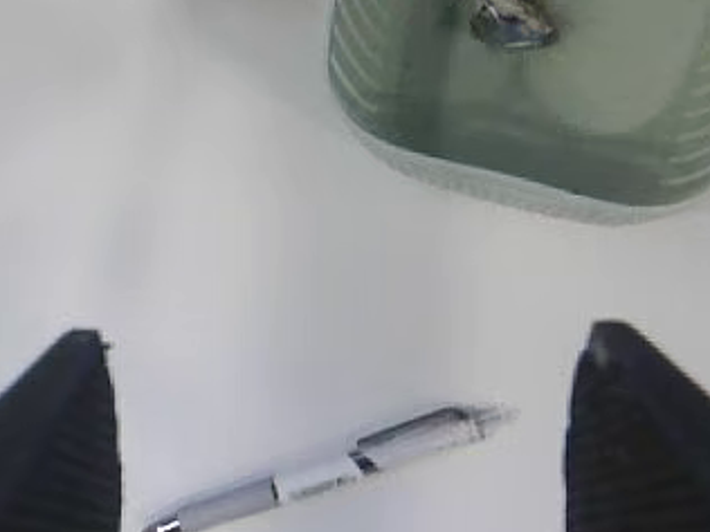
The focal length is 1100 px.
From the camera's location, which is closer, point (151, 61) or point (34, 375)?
point (34, 375)

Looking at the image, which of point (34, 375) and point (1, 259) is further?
point (1, 259)

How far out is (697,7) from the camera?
1.527ft

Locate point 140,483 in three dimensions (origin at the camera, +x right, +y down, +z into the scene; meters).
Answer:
(-0.086, 0.086, 0.459)

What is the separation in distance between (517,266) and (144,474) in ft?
0.568

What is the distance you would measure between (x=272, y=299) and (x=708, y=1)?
224mm

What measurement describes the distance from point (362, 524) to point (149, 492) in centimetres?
8.6

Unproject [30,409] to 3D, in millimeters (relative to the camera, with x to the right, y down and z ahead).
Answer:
(-28, 12, 98)

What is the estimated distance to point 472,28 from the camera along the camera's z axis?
465 millimetres

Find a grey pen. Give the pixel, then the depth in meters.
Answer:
(322, 472), 0.444 meters

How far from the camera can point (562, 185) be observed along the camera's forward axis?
455mm

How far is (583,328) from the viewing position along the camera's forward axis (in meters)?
0.453

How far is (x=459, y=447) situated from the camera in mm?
450

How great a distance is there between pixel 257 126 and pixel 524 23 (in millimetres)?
123

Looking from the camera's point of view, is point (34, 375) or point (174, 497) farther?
point (174, 497)

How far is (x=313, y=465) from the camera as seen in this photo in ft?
1.467

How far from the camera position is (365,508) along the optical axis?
45.0cm

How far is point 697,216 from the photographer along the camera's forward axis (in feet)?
1.496
